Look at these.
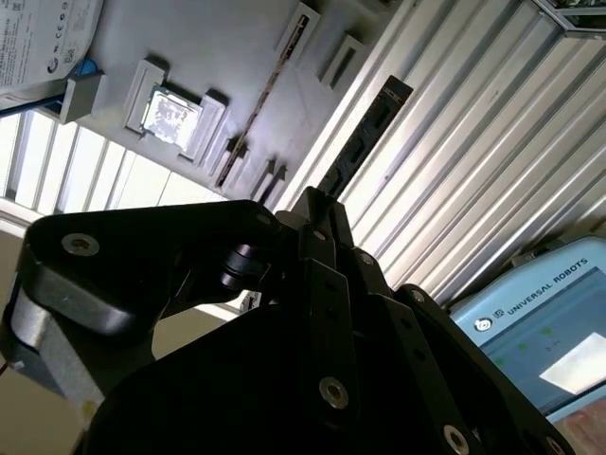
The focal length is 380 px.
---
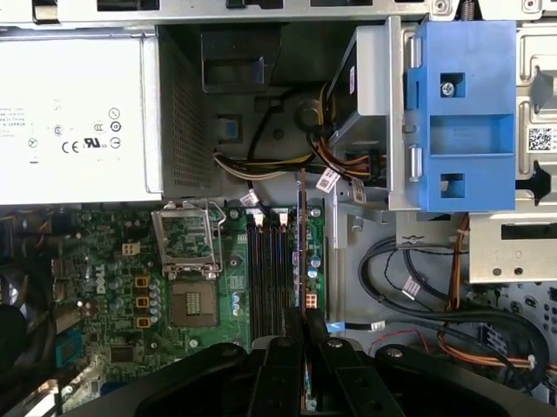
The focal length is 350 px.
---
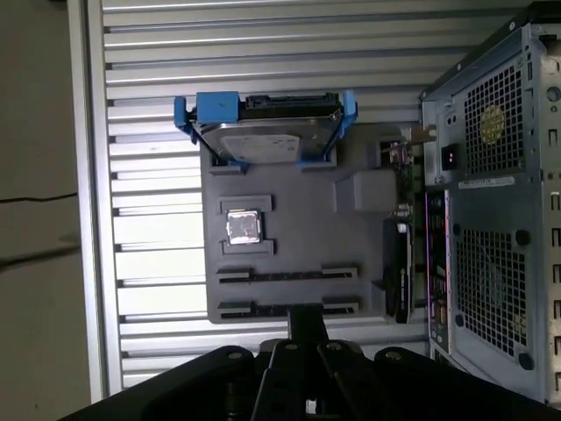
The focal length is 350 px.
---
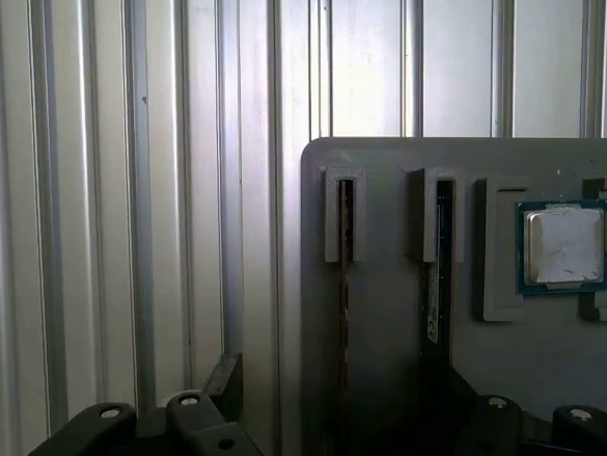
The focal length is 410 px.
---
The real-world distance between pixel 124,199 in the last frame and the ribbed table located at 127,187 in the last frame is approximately 0.5 centimetres.
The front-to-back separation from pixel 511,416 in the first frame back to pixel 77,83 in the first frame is 16.1 centimetres.
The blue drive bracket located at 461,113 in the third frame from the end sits 14.6 centimetres from the camera.
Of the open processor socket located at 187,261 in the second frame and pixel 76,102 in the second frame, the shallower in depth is pixel 76,102 in the second frame.
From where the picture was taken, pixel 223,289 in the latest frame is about 17.9 centimetres away.
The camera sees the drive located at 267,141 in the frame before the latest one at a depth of 27.1 centimetres.
